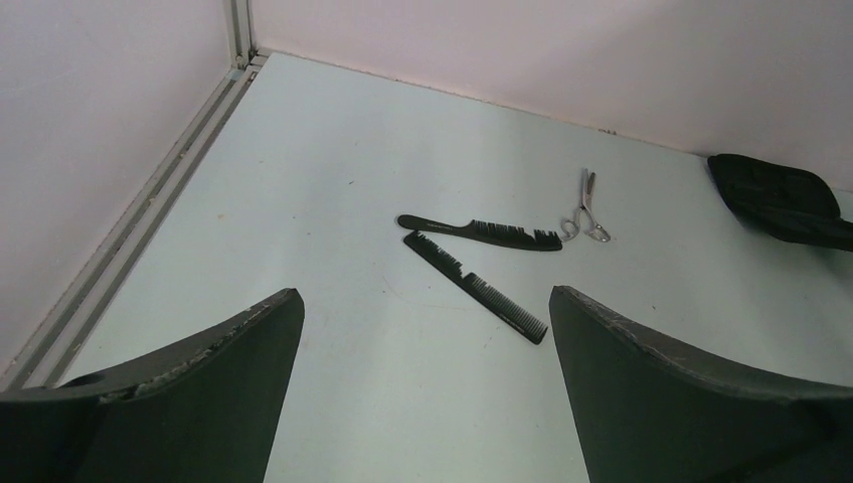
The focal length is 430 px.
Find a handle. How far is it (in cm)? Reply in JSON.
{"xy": [431, 223], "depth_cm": 51.3}
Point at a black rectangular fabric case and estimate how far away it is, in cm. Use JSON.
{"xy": [783, 200], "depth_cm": 68.4}
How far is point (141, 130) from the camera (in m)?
0.484
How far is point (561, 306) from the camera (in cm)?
13.7
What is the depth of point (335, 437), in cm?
34.9
